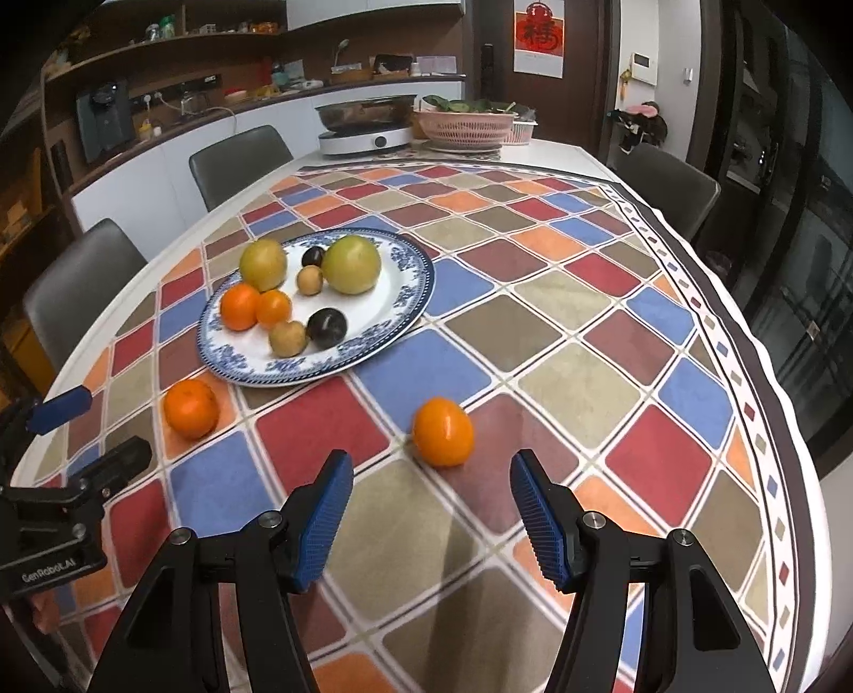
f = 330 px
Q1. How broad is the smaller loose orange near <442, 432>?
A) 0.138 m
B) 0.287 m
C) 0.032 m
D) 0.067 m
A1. C

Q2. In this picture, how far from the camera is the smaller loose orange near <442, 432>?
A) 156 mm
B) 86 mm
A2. A

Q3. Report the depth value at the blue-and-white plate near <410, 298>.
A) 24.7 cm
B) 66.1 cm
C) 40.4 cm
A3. A

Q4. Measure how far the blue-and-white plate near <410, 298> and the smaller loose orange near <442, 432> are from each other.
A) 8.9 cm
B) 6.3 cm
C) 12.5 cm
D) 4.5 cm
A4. C

